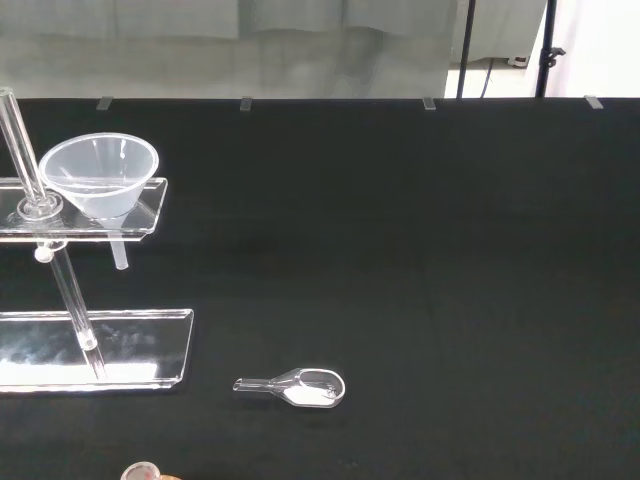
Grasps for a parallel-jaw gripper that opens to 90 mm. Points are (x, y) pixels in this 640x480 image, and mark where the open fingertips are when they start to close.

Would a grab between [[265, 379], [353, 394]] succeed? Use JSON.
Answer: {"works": true}

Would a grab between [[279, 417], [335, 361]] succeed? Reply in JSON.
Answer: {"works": false, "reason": "slips"}

